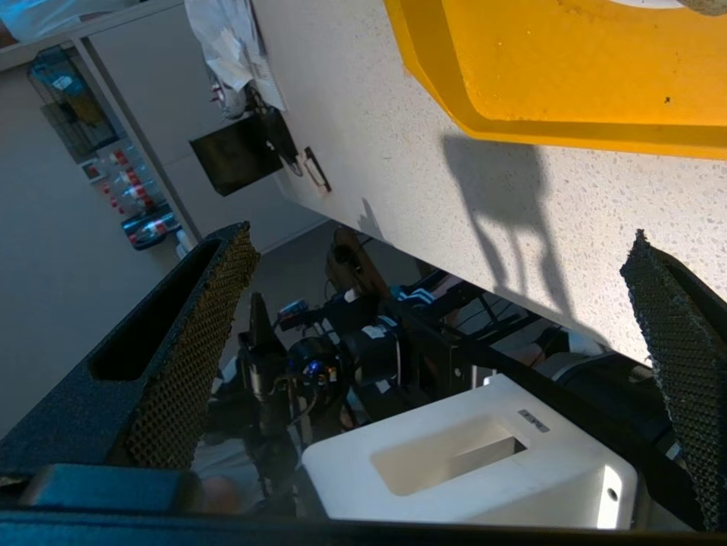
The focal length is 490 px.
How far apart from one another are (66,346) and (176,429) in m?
2.499

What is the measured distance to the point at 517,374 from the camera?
54.9 cm

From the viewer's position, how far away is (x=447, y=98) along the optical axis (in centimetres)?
38.4

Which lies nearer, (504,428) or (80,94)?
(504,428)

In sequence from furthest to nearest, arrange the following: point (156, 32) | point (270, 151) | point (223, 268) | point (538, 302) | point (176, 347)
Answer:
point (156, 32) → point (270, 151) → point (538, 302) → point (223, 268) → point (176, 347)

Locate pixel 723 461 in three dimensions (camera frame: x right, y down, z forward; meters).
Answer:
(0.059, 0.031, 0.076)

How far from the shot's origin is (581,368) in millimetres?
576

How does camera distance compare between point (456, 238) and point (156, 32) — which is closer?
point (456, 238)

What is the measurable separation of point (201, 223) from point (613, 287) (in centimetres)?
196.2

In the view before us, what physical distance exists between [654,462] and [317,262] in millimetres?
1998

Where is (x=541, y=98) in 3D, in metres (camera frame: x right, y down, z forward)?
(0.115, -0.113, 0.312)

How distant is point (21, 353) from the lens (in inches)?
86.10

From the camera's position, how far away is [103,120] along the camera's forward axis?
202.9 centimetres

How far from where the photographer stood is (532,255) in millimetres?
416

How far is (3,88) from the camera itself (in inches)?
76.99

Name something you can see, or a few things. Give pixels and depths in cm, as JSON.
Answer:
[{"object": "white slotted housing", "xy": [466, 456], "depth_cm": 47.7}]

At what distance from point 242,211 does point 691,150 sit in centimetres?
201.1

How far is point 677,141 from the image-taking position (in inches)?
9.10
